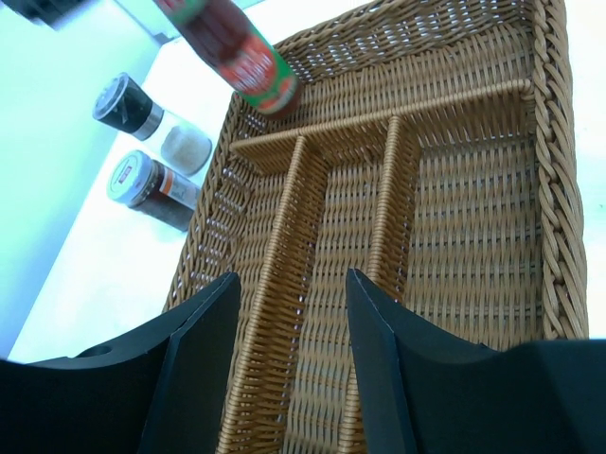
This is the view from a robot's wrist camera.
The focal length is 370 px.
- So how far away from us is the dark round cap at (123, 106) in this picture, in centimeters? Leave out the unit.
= 40.2
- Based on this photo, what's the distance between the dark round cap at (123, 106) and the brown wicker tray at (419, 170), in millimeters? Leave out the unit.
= 320
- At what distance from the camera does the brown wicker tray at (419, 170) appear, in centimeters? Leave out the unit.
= 29.3
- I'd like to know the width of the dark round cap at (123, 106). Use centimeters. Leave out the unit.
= 6.0
